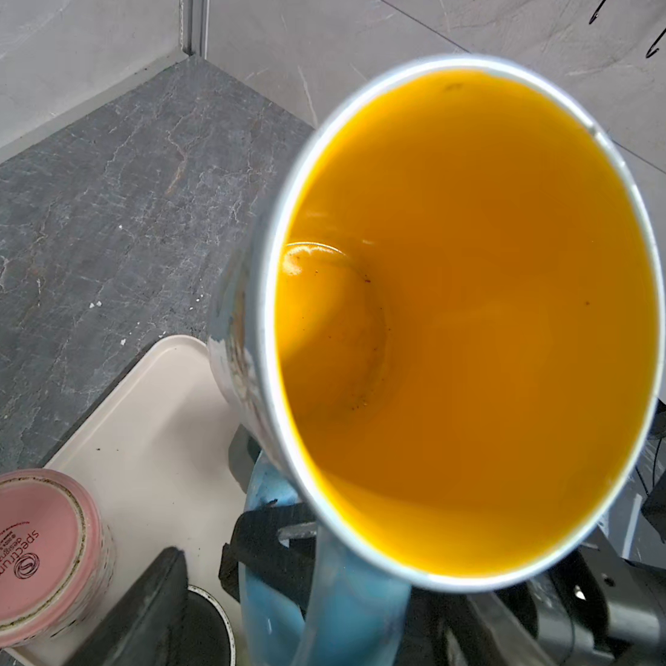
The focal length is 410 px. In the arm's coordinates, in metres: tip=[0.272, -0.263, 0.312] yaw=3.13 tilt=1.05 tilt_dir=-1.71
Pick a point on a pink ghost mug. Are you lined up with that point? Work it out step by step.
Pink ghost mug: at (18, 553)
Where the gripper would land, going straight down: (282, 584)
Gap right in the image ~ -0.124 m
Gap up in the image ~ 0.023 m
Image right, in the arm's axes = (cos(yaw), sin(yaw)) = (cos(3.13), sin(3.13)) = (-1.000, 0.012)
Image up, in the arm's axes = (-sin(yaw), cos(yaw)) = (-0.012, -1.000)
Move = gap right * image right + gap up * image up = -0.124 * (-1.000, 0.012) + 0.023 * (-0.012, -1.000) = (0.124, -0.024) m
Goal = tip + move = (0.272, -0.263) + (0.124, -0.024) = (0.396, -0.287) m
Distance to move = sqrt(0.124**2 + (-0.024)**2) = 0.126 m
Lined up (within 0.02 m)? 0.126 >= 0.02, so no
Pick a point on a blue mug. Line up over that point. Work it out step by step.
Blue mug: at (325, 657)
Where the gripper would land, going straight down: (282, 584)
Gap right in the image ~ 0.003 m
Gap up in the image ~ -0.015 m
Image right, in the arm's axes = (cos(yaw), sin(yaw)) = (cos(3.13), sin(3.13)) = (-1.000, 0.012)
Image up, in the arm's axes = (-sin(yaw), cos(yaw)) = (-0.012, -1.000)
Move = gap right * image right + gap up * image up = 0.003 * (-1.000, 0.012) + (-0.015) * (-0.012, -1.000) = (-0.003, 0.015) m
Goal = tip + move = (0.272, -0.263) + (-0.003, 0.015) = (0.269, -0.248) m
Distance to move = sqrt((-0.003)**2 + 0.015**2) = 0.015 m
Lined up already (within 0.02 m)? 0.015 < 0.02, so yes
